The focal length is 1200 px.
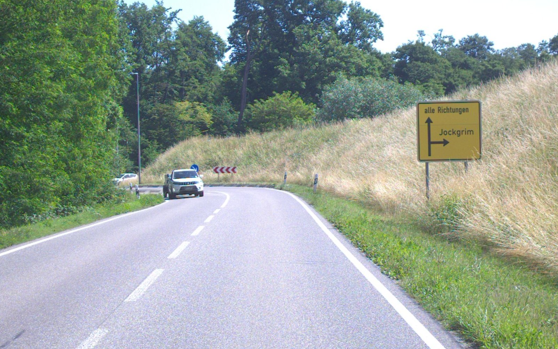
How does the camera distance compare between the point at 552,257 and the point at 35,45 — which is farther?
the point at 35,45

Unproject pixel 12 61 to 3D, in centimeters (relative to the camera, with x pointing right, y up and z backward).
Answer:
(-786, 329, -3530)

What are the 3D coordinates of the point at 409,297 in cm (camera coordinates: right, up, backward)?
(147, -137, -1344)

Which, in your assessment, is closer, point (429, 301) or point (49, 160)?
point (429, 301)

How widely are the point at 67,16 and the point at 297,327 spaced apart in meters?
26.2

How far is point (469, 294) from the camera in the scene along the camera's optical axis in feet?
39.2

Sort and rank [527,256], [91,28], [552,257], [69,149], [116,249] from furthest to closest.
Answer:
[69,149] → [91,28] → [116,249] → [527,256] → [552,257]

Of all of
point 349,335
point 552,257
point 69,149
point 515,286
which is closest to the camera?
point 349,335

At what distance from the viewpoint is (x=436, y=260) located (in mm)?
16100

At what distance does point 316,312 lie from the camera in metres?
12.0

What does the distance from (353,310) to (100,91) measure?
3411 centimetres

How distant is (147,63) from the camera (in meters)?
61.6

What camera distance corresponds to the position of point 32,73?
32.8 meters

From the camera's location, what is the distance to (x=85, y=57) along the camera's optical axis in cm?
4041

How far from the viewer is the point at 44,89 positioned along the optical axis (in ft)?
115

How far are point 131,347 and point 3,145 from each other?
87.8 ft

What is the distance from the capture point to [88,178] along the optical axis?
44639mm

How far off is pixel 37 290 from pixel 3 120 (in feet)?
66.6

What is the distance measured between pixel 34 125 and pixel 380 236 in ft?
54.9

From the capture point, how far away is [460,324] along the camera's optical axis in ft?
36.1

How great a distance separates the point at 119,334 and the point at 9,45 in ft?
80.4

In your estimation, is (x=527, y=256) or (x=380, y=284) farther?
(x=527, y=256)

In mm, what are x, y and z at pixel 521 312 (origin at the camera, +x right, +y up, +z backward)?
(2189, -1233, -10815)
